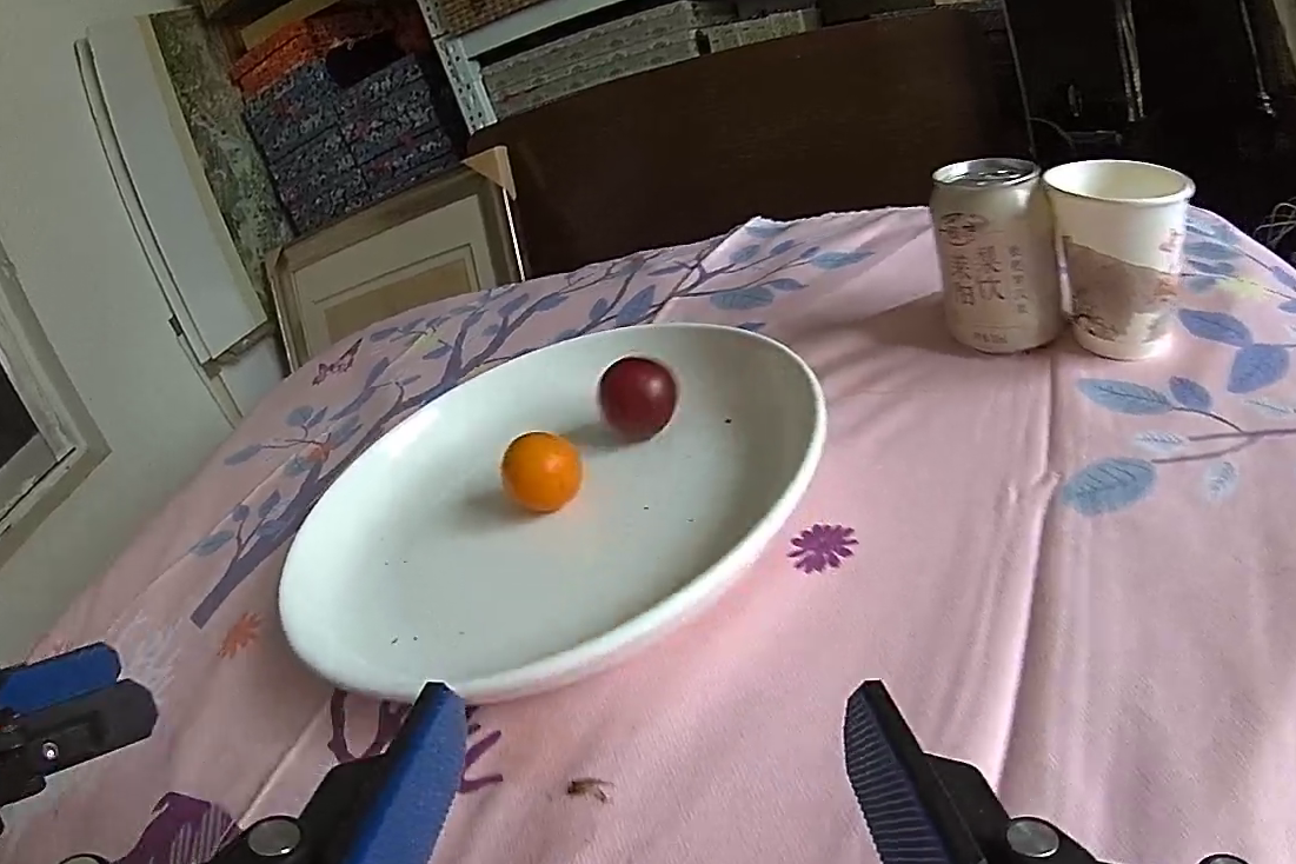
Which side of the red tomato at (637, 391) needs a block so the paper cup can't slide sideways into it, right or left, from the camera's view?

Right.

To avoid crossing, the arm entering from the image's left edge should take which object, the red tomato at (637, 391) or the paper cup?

The red tomato.

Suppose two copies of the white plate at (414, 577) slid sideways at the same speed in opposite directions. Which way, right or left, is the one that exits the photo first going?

Left.

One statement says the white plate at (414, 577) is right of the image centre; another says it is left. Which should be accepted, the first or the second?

The second.

